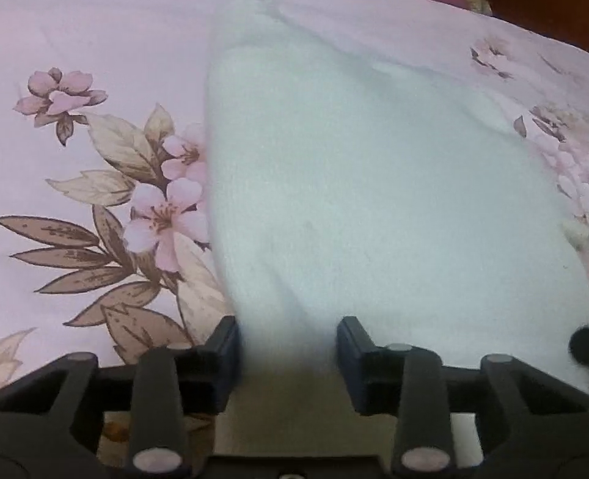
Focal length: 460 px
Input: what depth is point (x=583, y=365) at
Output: ~17.4 cm
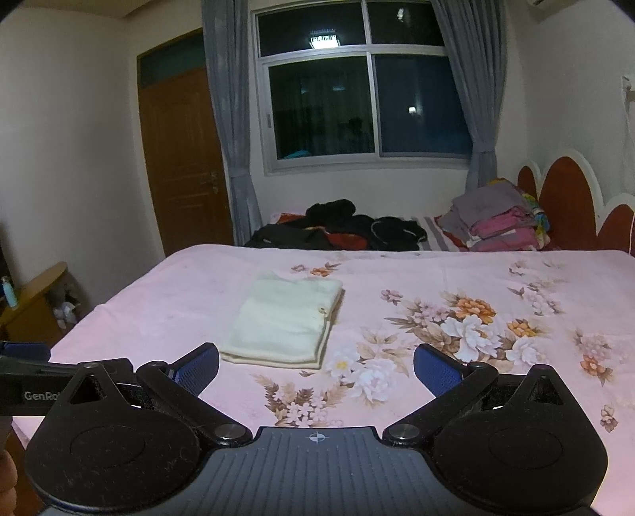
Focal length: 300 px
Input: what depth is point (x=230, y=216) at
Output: ~235.8 cm
